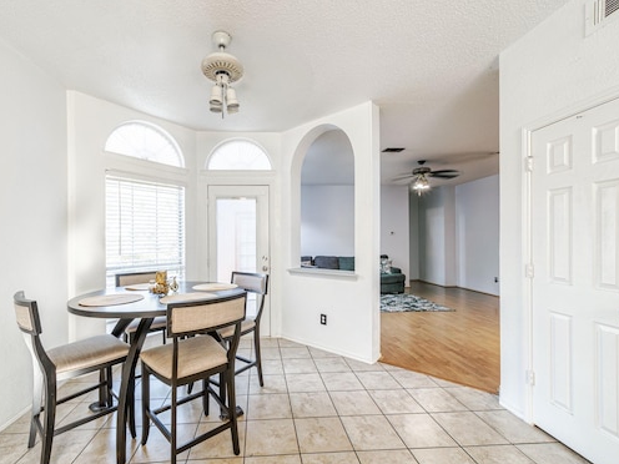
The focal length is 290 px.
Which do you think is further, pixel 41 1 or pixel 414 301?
pixel 414 301

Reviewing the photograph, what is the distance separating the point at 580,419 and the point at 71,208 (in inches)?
158

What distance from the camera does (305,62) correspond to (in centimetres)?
235

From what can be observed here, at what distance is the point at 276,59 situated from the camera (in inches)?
89.1

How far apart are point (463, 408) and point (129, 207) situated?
11.5 ft

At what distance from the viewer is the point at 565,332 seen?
6.39ft

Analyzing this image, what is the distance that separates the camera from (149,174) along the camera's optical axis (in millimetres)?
3042

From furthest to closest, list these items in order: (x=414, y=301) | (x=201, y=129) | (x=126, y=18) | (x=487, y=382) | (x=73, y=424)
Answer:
(x=414, y=301) > (x=201, y=129) > (x=487, y=382) > (x=126, y=18) > (x=73, y=424)

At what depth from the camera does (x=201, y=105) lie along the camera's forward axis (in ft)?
9.56

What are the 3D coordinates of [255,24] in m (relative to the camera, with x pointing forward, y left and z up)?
(1.87, 0.37, 1.31)

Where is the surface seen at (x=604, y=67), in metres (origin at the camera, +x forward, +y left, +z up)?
(1.81, -1.55, 0.87)

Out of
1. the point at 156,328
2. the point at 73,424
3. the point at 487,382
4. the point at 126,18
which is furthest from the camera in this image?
the point at 487,382

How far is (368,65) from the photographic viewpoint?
8.06 ft

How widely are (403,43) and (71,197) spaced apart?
3021mm

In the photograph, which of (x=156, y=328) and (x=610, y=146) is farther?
(x=156, y=328)

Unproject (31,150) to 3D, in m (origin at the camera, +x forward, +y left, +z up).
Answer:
(2.03, 2.16, 0.63)

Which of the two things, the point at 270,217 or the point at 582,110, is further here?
the point at 270,217

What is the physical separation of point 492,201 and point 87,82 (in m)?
7.76

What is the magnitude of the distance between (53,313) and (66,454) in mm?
1199

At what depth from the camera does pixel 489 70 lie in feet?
8.86

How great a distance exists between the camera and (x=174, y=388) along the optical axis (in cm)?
142

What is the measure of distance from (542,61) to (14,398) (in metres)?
4.26

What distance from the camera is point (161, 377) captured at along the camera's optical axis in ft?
4.94
